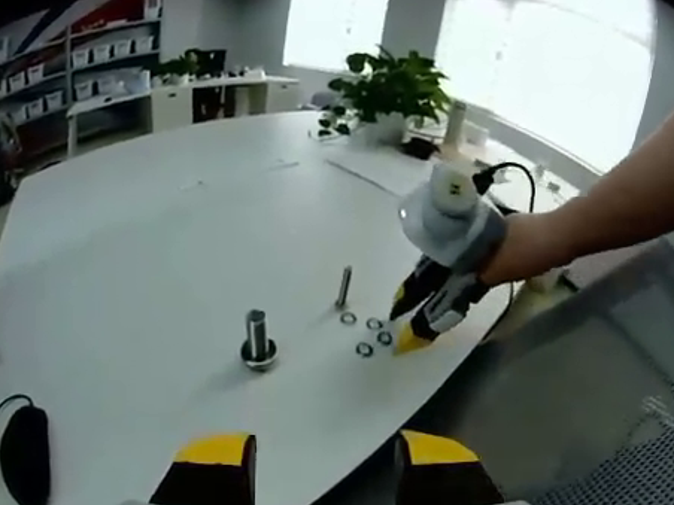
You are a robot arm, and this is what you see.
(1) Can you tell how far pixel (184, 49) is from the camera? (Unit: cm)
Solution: 394.5 centimeters.
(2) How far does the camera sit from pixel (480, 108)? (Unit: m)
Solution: 2.370 meters.
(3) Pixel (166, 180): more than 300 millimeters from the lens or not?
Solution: Yep.
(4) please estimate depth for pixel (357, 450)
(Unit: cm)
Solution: 23.9 centimeters.
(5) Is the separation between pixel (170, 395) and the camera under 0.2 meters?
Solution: Nope.
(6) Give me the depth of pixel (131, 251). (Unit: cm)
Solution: 41.4 centimeters.
